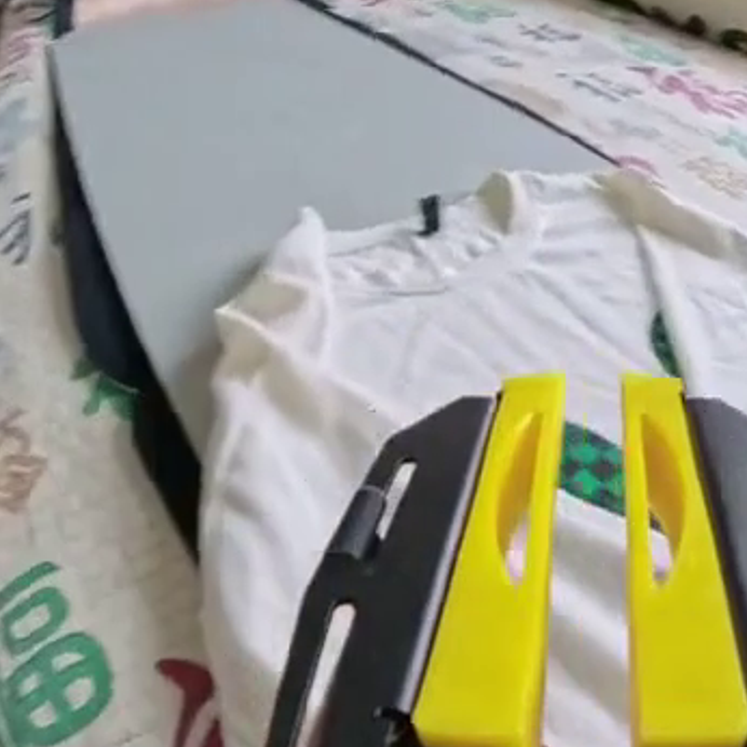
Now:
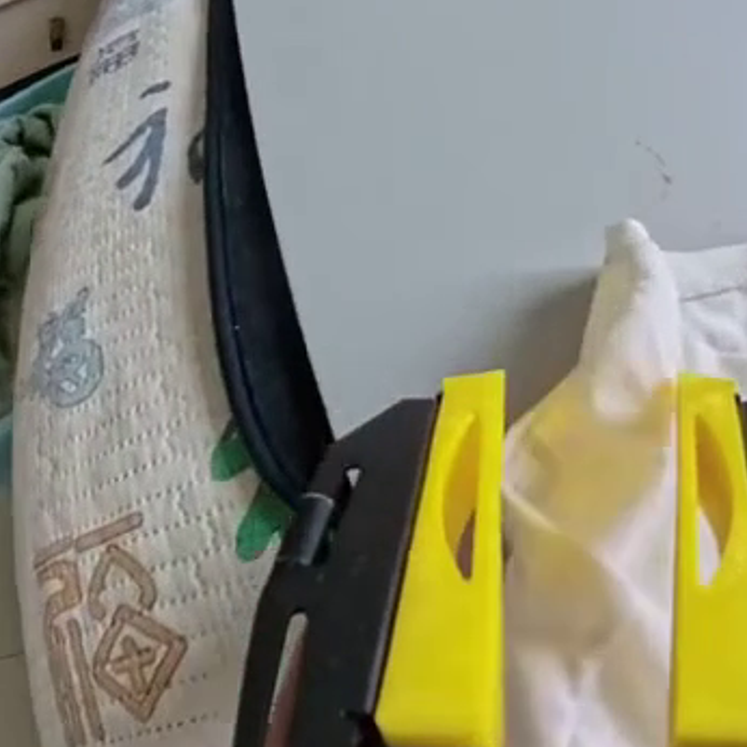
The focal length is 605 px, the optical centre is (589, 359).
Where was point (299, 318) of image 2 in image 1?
[120, 288]
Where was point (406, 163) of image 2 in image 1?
[184, 212]
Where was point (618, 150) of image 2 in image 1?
[315, 190]
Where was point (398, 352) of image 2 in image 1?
[175, 295]
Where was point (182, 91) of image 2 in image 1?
[40, 195]
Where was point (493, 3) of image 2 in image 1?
[245, 122]
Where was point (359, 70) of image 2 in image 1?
[156, 169]
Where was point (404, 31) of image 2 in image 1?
[186, 145]
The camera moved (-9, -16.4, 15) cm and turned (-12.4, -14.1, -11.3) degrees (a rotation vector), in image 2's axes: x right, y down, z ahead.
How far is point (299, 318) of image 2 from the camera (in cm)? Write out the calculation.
In image 1: (120, 288)
Lens distortion: too large to triangulate
Depth ≈ 23.3 cm
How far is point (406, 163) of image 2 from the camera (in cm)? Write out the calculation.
In image 1: (184, 212)
Lens distortion: too large to triangulate
Depth ≈ 29.0 cm
